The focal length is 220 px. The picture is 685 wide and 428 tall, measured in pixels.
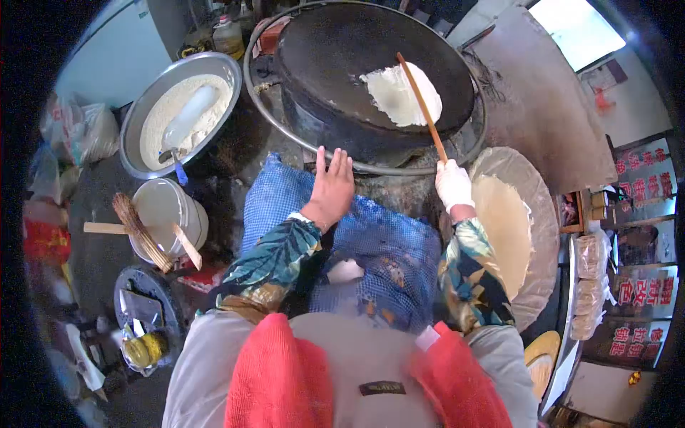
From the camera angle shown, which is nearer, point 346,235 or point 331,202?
point 331,202

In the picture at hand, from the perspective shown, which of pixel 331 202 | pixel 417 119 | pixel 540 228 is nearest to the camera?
pixel 331 202

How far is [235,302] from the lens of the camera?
0.233m

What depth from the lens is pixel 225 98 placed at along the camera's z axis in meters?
0.610

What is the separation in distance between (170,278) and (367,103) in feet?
2.140

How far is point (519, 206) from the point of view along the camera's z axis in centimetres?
80.6

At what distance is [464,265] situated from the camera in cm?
35.6

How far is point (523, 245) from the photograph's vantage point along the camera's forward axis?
81.9 cm

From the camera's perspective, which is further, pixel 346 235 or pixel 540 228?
pixel 540 228

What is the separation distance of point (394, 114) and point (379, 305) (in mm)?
418

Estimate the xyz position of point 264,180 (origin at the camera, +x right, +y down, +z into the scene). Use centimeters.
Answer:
(-21.2, -10.8, 46.3)

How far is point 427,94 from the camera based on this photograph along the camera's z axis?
0.463 meters

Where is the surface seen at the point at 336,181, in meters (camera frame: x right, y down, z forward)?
(-0.038, -0.086, 0.402)

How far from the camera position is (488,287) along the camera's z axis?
30.8 centimetres

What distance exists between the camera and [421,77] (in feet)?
1.535

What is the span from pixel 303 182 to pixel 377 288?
29.6cm

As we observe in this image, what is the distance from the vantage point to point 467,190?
0.415m

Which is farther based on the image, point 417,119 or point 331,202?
point 417,119

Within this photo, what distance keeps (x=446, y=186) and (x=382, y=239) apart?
212 millimetres

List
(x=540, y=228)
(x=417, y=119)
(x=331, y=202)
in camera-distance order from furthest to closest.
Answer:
1. (x=540, y=228)
2. (x=417, y=119)
3. (x=331, y=202)

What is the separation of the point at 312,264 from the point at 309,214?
11.5 centimetres

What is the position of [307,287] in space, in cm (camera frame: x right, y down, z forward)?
(-8.7, 10.4, 36.8)

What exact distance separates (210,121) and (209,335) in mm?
736
